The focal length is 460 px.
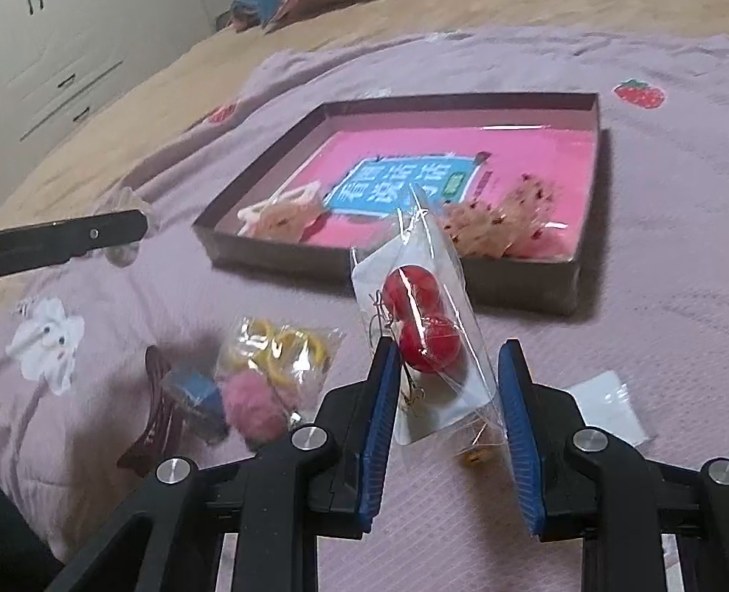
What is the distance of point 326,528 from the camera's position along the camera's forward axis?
7.1cm

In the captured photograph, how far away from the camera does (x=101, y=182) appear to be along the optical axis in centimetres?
70.3

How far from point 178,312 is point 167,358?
0.046 m

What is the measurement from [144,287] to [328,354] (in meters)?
0.216

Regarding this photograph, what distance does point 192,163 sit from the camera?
0.524 meters

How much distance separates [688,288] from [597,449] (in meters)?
0.209

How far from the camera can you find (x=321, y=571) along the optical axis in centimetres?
18.7

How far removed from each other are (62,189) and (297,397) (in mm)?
844

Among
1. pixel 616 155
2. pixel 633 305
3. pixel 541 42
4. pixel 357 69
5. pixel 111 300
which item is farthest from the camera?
pixel 357 69

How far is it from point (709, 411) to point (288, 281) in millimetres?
285

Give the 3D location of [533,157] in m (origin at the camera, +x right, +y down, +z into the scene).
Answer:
(0.143, -0.118, 0.356)

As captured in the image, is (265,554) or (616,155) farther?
(616,155)

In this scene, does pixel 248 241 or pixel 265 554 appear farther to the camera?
pixel 248 241

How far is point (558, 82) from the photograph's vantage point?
43.3cm

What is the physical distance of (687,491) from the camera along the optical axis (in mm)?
59

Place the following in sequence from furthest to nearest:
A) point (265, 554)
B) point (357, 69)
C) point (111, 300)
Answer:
point (357, 69) → point (111, 300) → point (265, 554)

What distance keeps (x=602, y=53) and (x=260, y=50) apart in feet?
2.998

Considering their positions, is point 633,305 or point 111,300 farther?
point 111,300

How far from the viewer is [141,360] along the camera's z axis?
12.96 inches

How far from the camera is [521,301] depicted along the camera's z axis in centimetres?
24.7

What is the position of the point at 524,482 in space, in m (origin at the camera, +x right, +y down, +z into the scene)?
(0.028, 0.035, 0.075)

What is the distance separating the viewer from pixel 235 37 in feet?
4.615

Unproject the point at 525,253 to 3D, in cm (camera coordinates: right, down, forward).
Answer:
(9.3, -2.4, 25.0)
